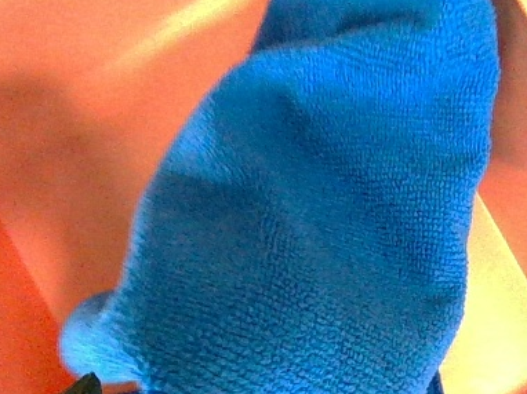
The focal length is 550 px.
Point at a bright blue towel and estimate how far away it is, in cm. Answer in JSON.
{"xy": [305, 291], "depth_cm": 16.0}
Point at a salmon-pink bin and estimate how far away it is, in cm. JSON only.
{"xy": [3, 139], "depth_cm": 30.0}
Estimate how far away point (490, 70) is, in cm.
18.2
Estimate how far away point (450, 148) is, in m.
0.18
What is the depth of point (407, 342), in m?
0.17
